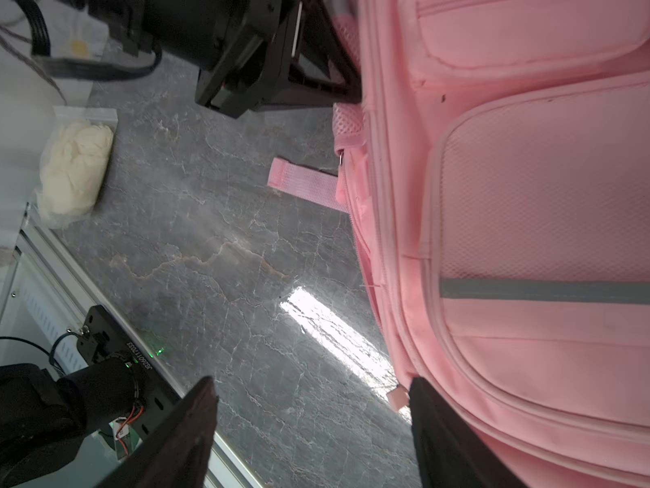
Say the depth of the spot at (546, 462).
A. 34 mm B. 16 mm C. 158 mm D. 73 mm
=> C
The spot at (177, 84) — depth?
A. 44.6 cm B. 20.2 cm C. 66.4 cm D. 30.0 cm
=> D
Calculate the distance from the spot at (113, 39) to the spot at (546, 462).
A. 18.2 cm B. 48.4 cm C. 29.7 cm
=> C
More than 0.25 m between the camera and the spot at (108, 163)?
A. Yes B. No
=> A
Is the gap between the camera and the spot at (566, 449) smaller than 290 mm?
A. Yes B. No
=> A
